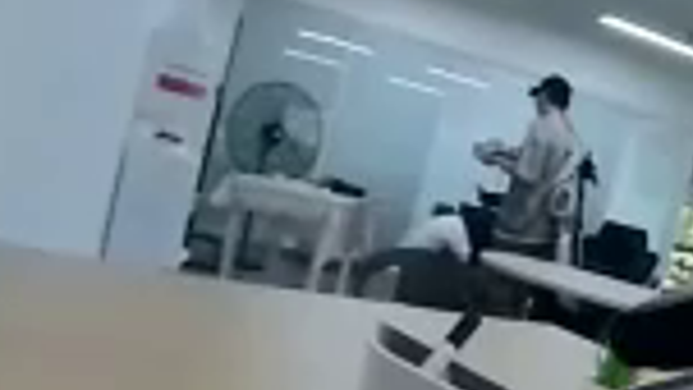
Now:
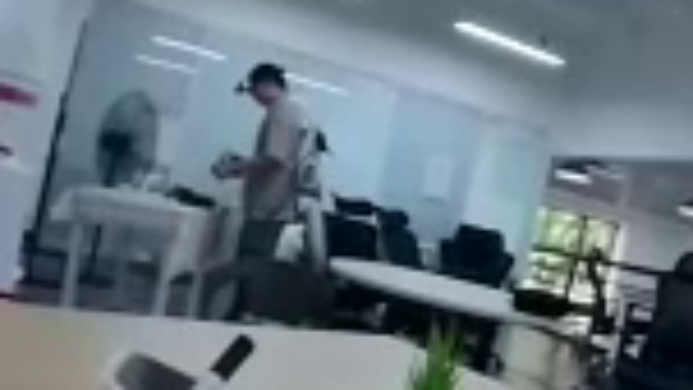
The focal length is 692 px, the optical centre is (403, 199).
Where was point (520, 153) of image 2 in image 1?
[665, 150]
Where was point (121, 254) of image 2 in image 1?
[272, 241]
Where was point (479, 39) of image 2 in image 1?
[625, 33]
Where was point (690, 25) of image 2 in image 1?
out of view
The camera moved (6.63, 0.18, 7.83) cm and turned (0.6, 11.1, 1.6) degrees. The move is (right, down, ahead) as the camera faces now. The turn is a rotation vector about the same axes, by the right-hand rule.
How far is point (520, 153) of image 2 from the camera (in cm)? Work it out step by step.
In image 1: (665, 150)
Lens distortion: too large to triangulate
Depth by eye ≈ 554.1 cm
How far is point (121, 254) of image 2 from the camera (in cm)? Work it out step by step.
In image 1: (272, 241)
Lens distortion: too large to triangulate
Depth by eye ≈ 407.4 cm
